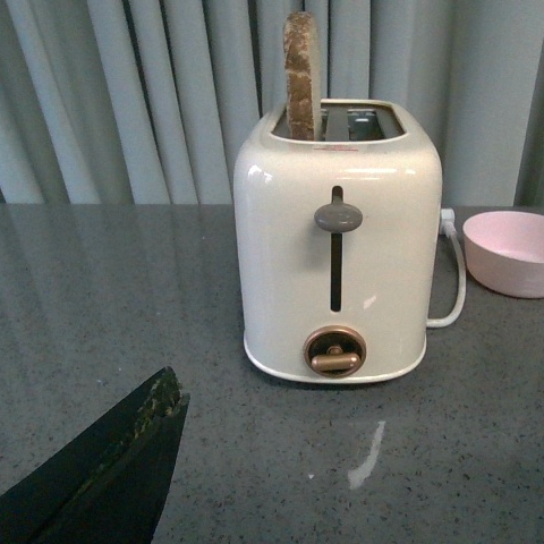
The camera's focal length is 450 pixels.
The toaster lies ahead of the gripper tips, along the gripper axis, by 13.2 centimetres.
